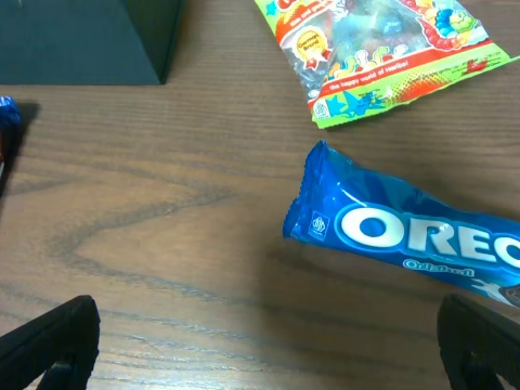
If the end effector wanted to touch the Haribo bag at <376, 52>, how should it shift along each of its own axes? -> The hand-frame displacement from the fingertips to the Haribo bag at <376, 52> is 7.3cm to the right, 6.0cm up and 17.7cm forward.
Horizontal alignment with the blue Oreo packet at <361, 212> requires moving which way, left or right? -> Relative to my fingers, the blue Oreo packet at <361, 212> is on my right.
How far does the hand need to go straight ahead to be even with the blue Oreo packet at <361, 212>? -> Moving straight along its axis, the tool tip reaches the level of the blue Oreo packet at <361, 212> after 8.2cm.
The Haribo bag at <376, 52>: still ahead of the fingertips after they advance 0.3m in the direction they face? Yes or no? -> no
